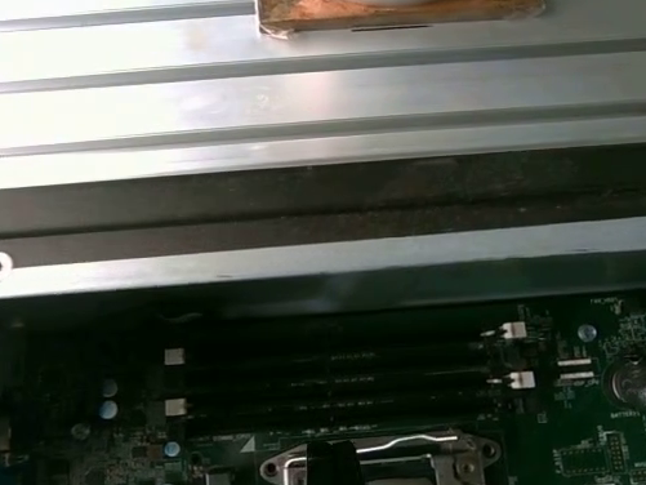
Give the depth of the spot at pixel (x=248, y=235) relative to the camera.

8.4 centimetres.

Give the depth of the spot at pixel (x=130, y=115) relative to the camera.

27.4 centimetres.

Give the depth of the spot at pixel (x=192, y=470) relative to the camera.

21.1 centimetres.

